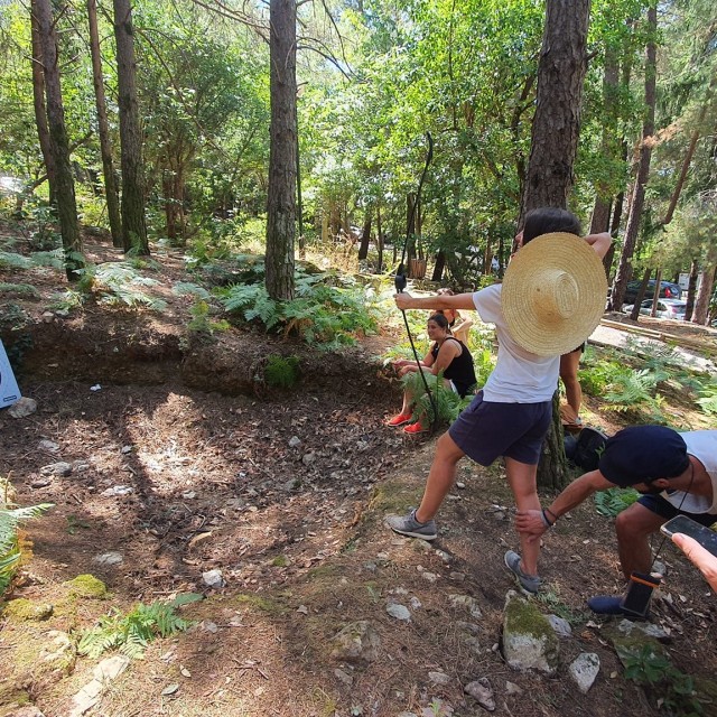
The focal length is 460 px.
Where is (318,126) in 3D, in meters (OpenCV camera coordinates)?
(-1.40, -8.19, 16.23)

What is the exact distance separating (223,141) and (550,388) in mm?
15607

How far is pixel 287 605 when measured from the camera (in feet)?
7.91

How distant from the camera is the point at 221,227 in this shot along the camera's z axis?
41.2 feet

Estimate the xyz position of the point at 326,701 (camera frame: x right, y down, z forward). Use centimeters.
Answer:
(-13, 140, 188)

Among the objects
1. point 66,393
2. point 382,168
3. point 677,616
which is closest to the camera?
point 677,616

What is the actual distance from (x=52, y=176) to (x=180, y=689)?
31.8ft

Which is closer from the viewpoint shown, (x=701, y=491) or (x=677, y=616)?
(x=701, y=491)

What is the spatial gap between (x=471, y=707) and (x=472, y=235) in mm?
11024

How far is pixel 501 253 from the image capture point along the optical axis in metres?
12.2

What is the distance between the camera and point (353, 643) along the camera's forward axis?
2.10 metres

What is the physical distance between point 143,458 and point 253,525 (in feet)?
5.48

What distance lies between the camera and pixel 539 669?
2.16 metres

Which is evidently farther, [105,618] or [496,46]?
[496,46]

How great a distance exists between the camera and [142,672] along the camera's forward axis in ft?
6.37

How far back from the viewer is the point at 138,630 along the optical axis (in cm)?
213

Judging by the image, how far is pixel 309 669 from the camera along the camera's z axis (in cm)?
200

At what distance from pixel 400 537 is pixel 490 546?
1.95ft

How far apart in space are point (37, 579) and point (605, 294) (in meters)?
3.43

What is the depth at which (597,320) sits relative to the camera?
2480mm

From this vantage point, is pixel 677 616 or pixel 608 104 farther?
pixel 608 104

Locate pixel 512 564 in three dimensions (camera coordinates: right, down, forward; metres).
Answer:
(0.94, 1.25, 2.81)

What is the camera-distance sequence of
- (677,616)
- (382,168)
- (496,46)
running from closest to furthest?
1. (677,616)
2. (496,46)
3. (382,168)
